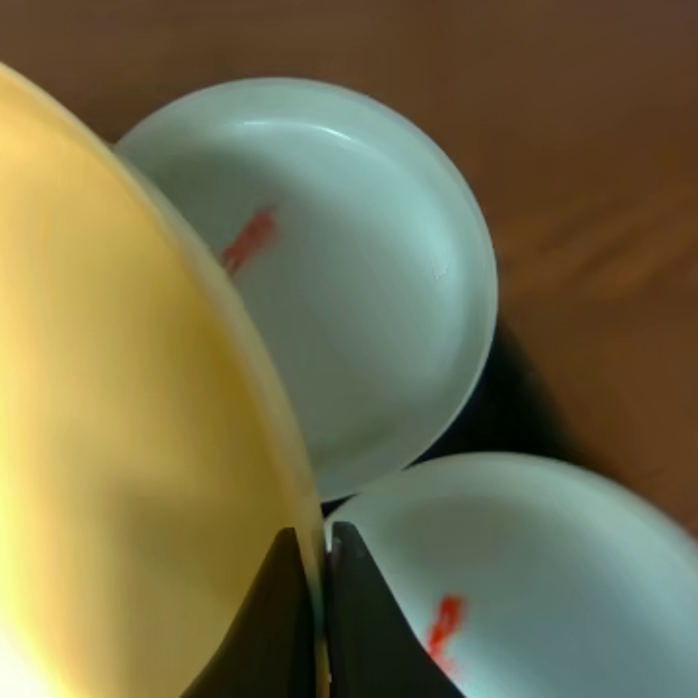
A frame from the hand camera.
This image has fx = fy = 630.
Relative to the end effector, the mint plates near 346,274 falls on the right.
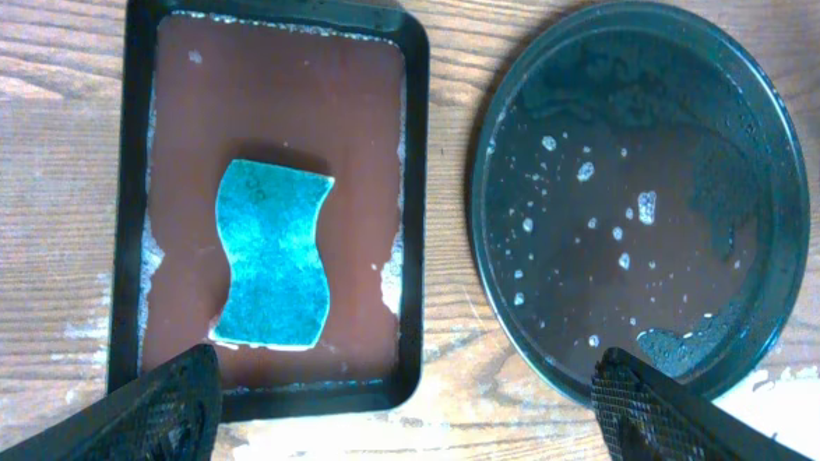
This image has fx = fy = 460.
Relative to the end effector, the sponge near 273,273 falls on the left.
